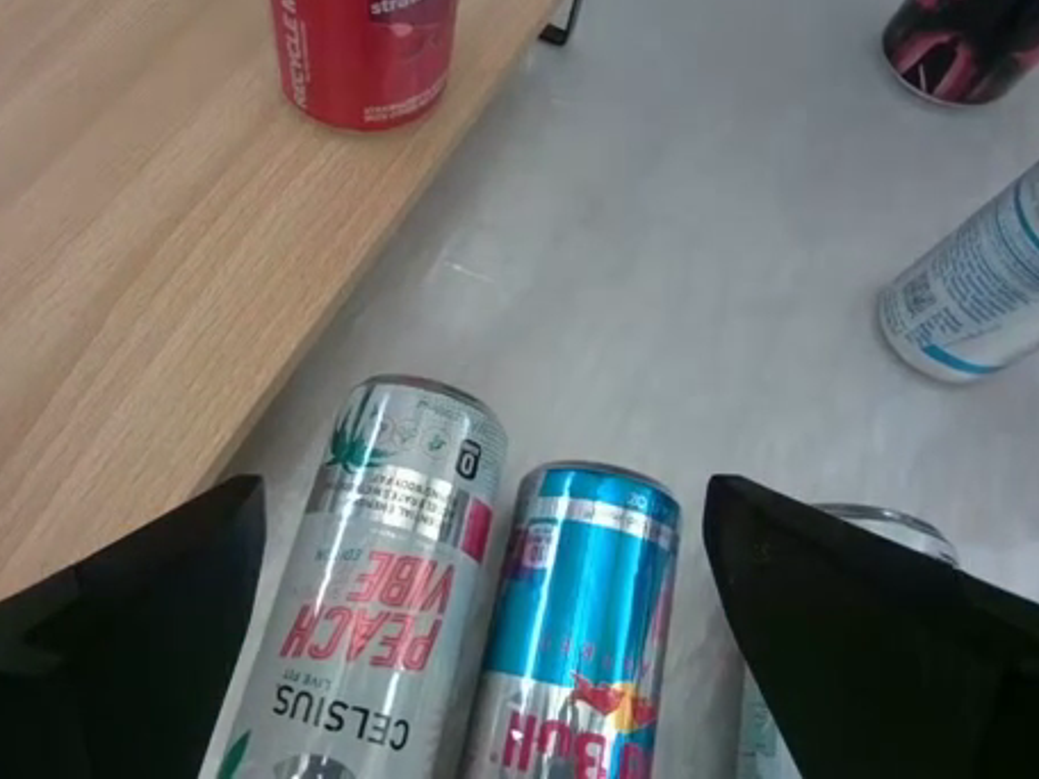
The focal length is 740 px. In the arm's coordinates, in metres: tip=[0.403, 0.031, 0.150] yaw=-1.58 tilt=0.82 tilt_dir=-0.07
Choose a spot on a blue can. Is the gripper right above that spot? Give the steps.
Blue can: pixel (566, 620)
Where the gripper would land: (425, 617)
Error right in the picture ≈ 0.039 m
Error up in the picture ≈ -0.001 m
Picture right, in the arm's axes = (cos(yaw), sin(yaw)) = (cos(-1.58), sin(-1.58)) = (-0.009, -1.000)
Picture up, in the arm's axes = (-sin(yaw), cos(yaw)) = (1.000, -0.009)
Move = error right × picture right + error up × picture up = 0.039 × (-0.009, -1.000) + (-0.001) × (1.000, -0.009) = (-0.001, -0.039) m
Goal = tip + move = (0.403, 0.031) + (-0.001, -0.039) = (0.402, -0.008) m
Length of the move = √((-0.001)² + (-0.039)²) = 0.039 m
Lined up (within 0.02 m)? 0.039 ≥ 0.02, so no
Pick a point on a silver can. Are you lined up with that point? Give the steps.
Silver can: pixel (374, 575)
Where the gripper would land: (425, 617)
Error right in the picture ≈ -0.014 m
Error up in the picture ≈ 0.010 m
Picture right, in the arm's axes = (cos(yaw), sin(yaw)) = (cos(-1.58), sin(-1.58)) = (-0.009, -1.000)
Picture up, in the arm's axes = (-sin(yaw), cos(yaw)) = (1.000, -0.009)
Move = error right × picture right + error up × picture up = -0.014 × (-0.009, -1.000) + 0.010 × (1.000, -0.009) = (0.010, 0.014) m
Goal = tip + move = (0.403, 0.031) + (0.010, 0.014) = (0.413, 0.045) m
Length of the move = √(0.010² + 0.014²) = 0.017 m
Lined up (within 0.02 m)? 0.017 < 0.02, so yes
